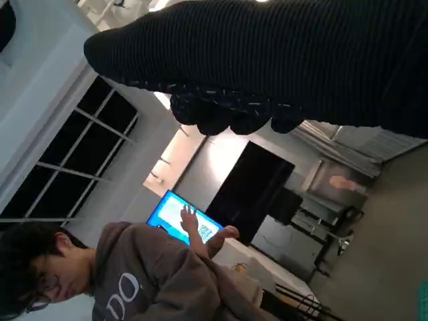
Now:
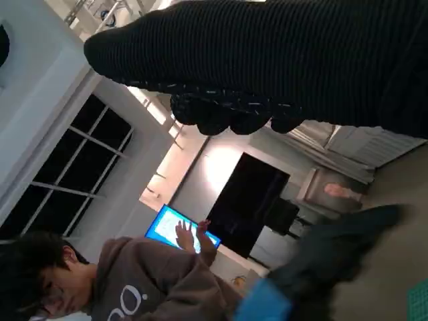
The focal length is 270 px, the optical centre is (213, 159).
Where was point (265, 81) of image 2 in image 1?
on the gripper
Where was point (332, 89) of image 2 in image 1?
on the gripper
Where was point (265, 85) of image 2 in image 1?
on the gripper
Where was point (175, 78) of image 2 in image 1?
on the gripper
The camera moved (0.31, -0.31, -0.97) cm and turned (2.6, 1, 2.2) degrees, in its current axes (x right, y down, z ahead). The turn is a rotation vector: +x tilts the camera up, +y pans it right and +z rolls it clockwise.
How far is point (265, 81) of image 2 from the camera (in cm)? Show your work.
Same point in image 1: it moves with the camera, so can't triangulate
Depth by eye ≈ 6.9 cm
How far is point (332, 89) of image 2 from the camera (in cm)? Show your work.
Same point in image 1: it moves with the camera, so can't triangulate
Depth by eye ≈ 6.4 cm
